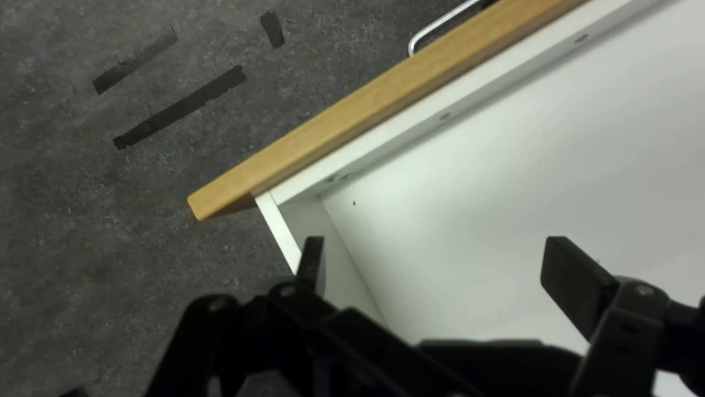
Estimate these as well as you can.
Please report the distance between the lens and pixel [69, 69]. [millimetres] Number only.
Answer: 1282
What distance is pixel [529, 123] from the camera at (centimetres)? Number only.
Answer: 33.2
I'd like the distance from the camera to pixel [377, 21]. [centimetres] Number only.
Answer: 103.5
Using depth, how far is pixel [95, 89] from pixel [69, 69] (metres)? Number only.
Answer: 0.114
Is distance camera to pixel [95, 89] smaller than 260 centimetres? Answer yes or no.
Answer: Yes.
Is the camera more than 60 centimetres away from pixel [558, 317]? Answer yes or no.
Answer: No.
